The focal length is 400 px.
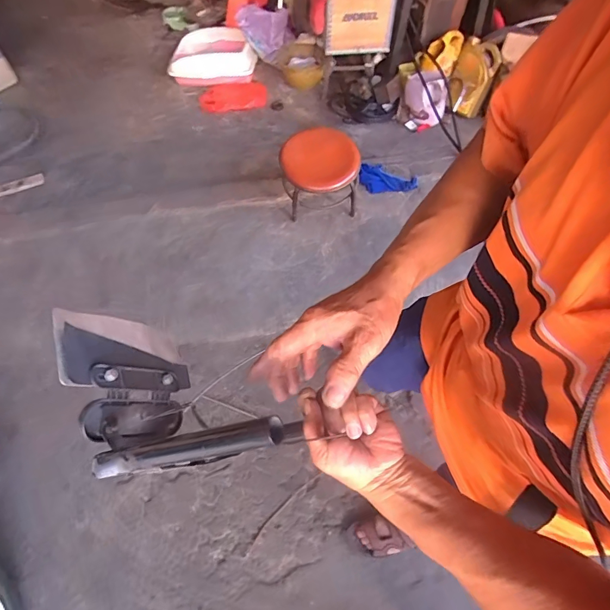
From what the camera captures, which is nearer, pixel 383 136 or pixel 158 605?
pixel 158 605

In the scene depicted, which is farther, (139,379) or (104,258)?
(104,258)

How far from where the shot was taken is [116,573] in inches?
42.76

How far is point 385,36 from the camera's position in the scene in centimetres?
183.9

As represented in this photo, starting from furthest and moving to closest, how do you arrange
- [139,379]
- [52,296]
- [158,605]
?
[52,296], [158,605], [139,379]

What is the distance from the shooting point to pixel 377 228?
1.456 meters

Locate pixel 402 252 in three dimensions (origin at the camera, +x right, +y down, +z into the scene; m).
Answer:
(0.086, -0.047, 0.353)

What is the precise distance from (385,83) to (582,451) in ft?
6.573

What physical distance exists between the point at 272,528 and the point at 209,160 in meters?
1.394

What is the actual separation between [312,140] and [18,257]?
1.150 meters

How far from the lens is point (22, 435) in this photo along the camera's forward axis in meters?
1.284

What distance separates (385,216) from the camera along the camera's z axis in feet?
5.065

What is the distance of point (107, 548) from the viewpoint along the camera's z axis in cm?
111.0

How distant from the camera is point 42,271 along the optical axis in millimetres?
1458

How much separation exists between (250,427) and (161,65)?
253.9 centimetres

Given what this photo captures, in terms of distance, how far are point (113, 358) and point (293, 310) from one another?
1000mm

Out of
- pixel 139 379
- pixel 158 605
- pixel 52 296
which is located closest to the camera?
pixel 139 379

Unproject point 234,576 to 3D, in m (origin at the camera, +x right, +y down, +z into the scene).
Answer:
(-0.189, 0.729, 1.067)

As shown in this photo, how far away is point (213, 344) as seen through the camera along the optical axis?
1.428 metres

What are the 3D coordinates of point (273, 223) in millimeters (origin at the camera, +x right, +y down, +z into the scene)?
(-123, -316, 1540)

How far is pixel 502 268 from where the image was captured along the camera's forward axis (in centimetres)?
30.8

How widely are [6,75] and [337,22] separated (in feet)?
5.453

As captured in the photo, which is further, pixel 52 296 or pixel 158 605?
pixel 52 296
